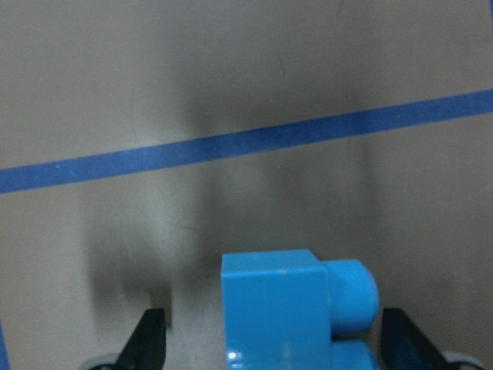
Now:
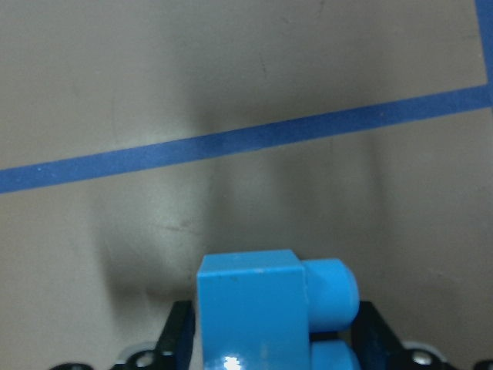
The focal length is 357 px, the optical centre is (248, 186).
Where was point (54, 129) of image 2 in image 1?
[72, 127]
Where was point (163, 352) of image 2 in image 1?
on the gripper
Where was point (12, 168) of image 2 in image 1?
[30, 166]
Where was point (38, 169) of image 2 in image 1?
[56, 167]
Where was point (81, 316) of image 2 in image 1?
[99, 313]
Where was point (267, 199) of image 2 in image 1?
[285, 198]
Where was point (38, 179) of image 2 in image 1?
[56, 177]
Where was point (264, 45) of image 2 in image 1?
[283, 45]
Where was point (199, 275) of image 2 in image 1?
[223, 276]
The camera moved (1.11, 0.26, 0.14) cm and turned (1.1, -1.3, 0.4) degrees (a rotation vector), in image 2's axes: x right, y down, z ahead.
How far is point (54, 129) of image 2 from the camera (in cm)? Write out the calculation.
Same point in image 1: (72, 127)
Lens distortion: small
With the camera's turn undone = (72, 127) rotated by (-1.1, 1.3, -0.4) degrees = (82, 136)
Shift in x = 82 - 54 = 28 px
Pixels from centre = 82 - 248 = -166 px
Depth = (focal length * move right - pixels from centre * move ahead) / shift = (357 * 1.11 - (-166) * 0.14) / 28 = (396.27 - (-23.24)) / 28 = 419.51 / 28 = 15.0 cm
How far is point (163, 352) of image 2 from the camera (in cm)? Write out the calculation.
Same point in image 1: it moves with the camera, so can't triangulate
Depth by eye: about 11.4 cm
